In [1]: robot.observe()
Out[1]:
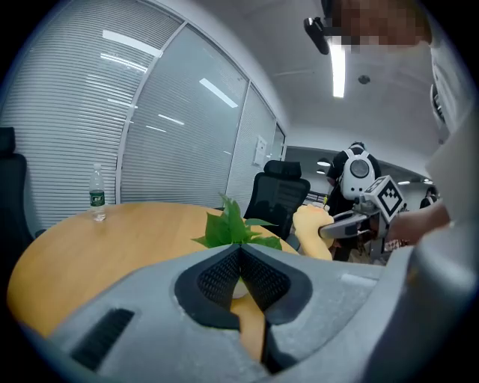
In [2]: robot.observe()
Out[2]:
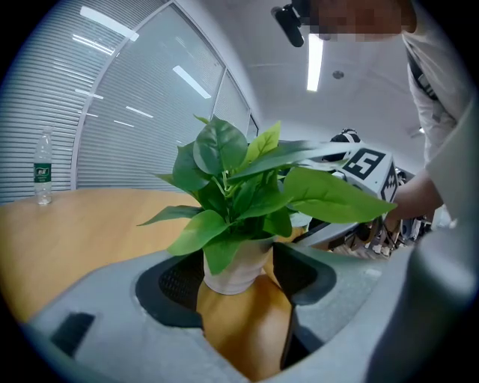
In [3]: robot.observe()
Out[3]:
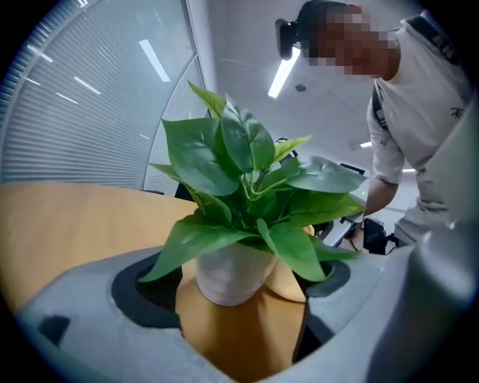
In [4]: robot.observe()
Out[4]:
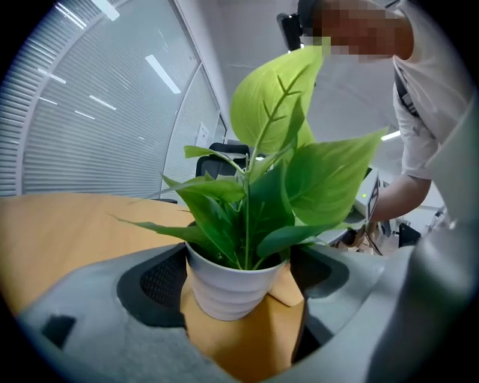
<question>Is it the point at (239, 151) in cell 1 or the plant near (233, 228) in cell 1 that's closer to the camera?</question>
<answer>the plant near (233, 228) in cell 1</answer>
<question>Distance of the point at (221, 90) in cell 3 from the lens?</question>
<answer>2.43m</answer>
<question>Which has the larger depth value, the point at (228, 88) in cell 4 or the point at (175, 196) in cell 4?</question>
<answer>the point at (228, 88) in cell 4</answer>
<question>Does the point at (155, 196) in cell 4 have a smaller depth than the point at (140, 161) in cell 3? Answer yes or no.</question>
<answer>no</answer>
